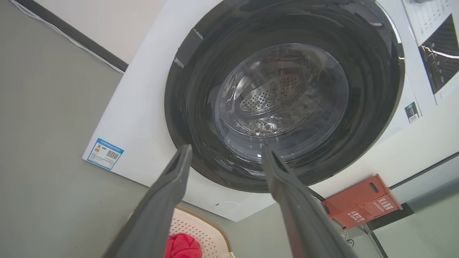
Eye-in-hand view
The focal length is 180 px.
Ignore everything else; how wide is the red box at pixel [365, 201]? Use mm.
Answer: Approx. 391 millimeters.
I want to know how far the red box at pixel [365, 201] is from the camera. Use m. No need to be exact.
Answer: Approx. 1.11 meters.
